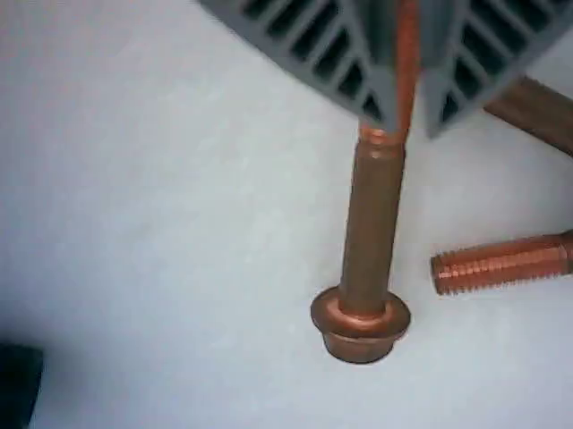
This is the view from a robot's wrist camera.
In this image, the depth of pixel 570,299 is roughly 157 millimeters.
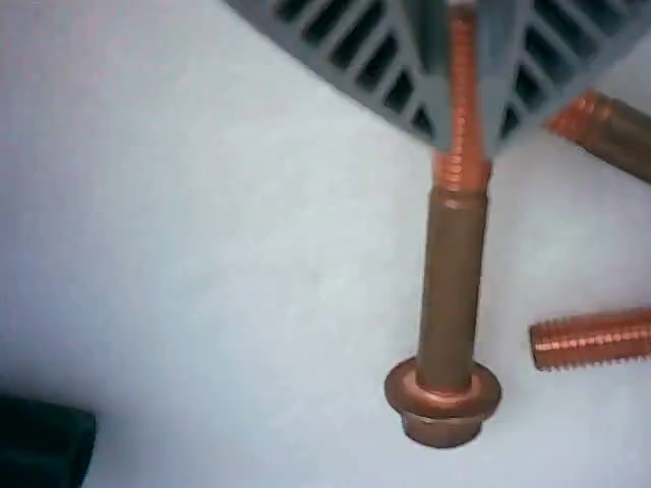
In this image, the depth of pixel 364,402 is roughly 154 millimeters.
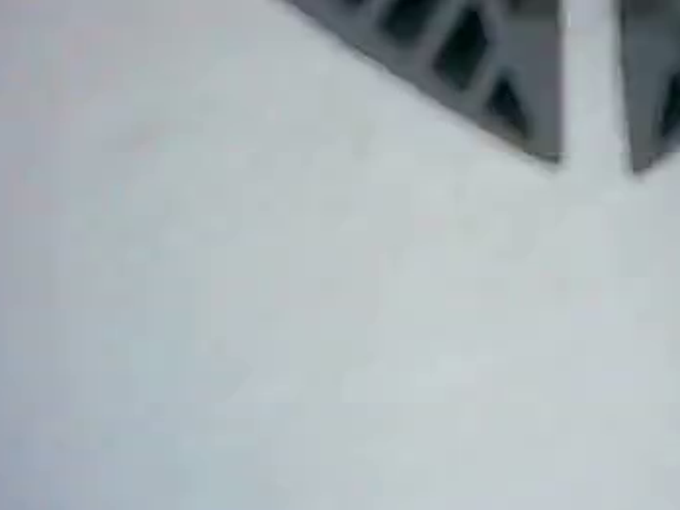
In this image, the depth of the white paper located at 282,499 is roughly 176 millimeters.
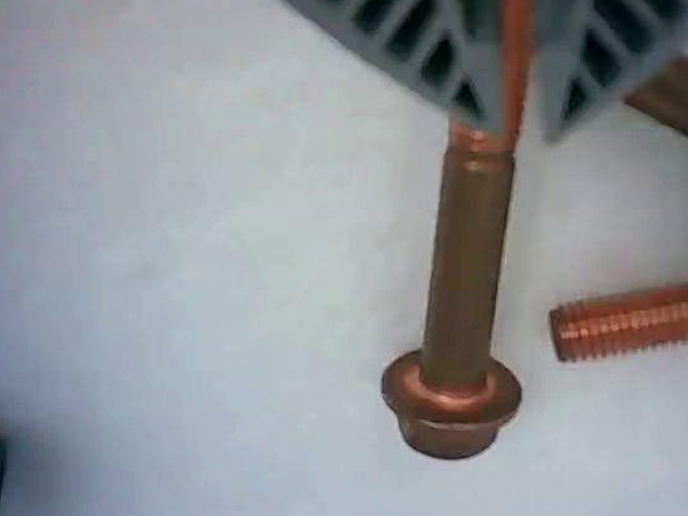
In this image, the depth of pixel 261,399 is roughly 163 millimeters.
